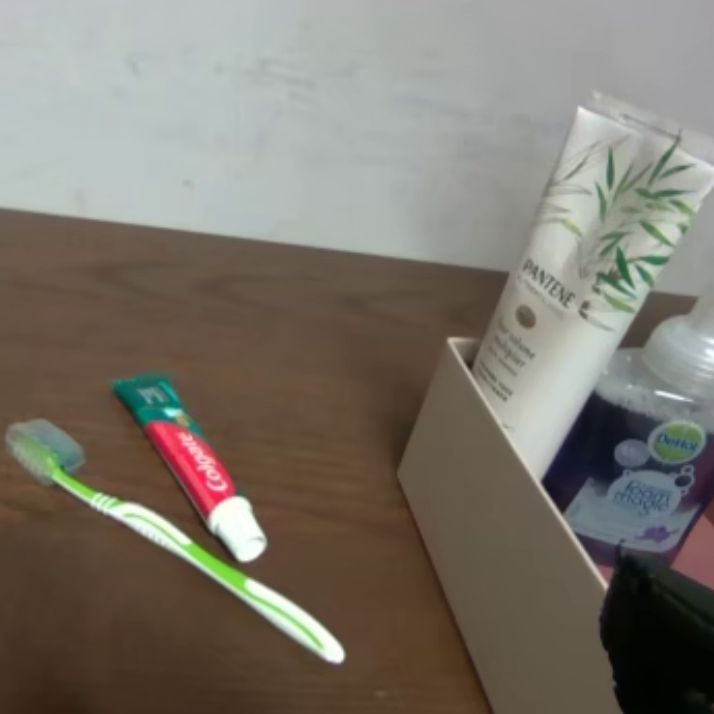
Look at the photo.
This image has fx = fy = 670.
Query: To center the gripper on the toothpaste at (147, 394), go left or right?
Result: left
Query: How far forward of the tool tip is the bottle at (667, 433), along the tool axis, in centimetres?
Result: 18.6 cm
Query: What is the distance that the fingertips are from the toothbrush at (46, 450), in centimetres?
Result: 25.5 cm
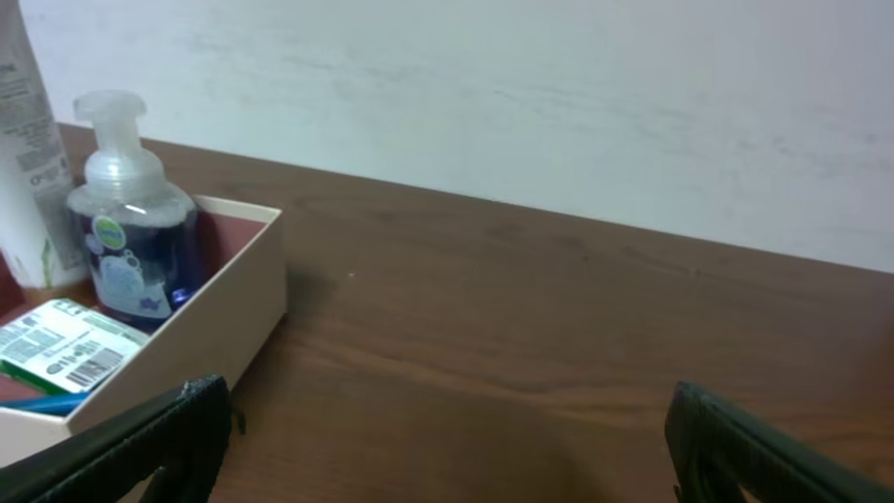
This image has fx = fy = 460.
Query: To center the gripper on the white tube, go left or right?
Result: left
Query: How far forward of the tool tip is the white tube, along the tool axis, in centimetres?
Result: 20.2 cm
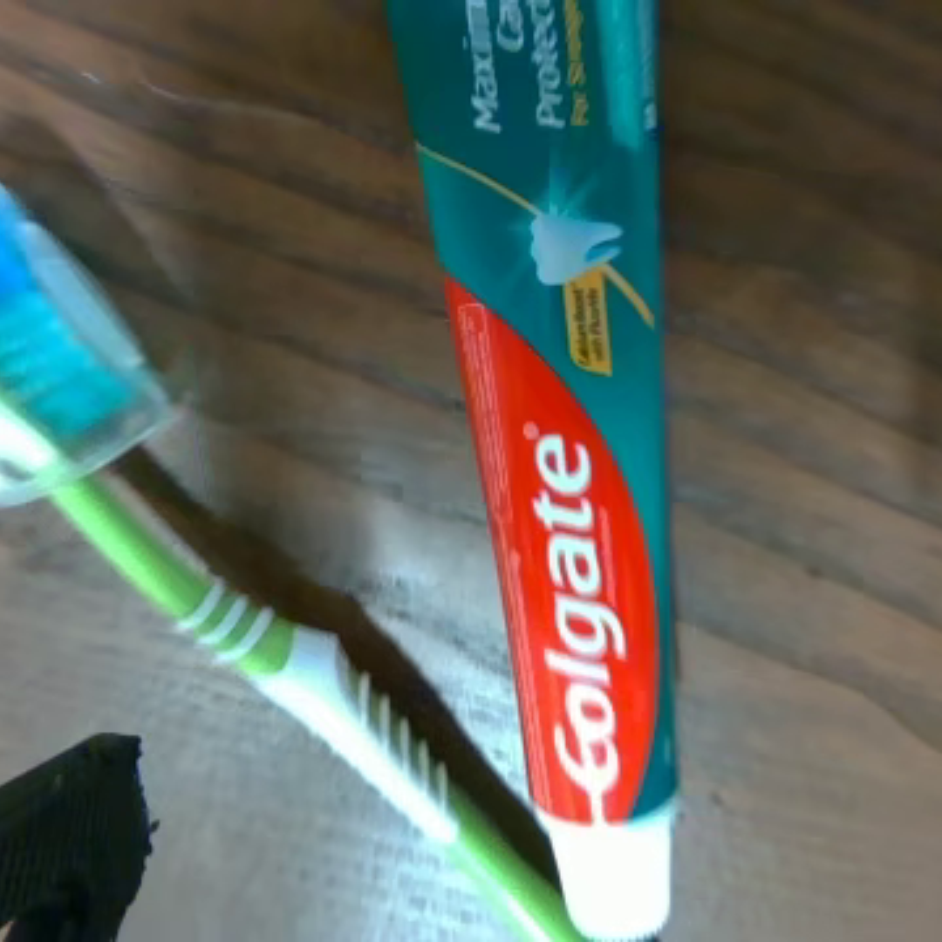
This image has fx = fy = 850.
Query: How far forward of the tool tip is the toothpaste, along the tool axis, in centimetres?
Result: 2.9 cm
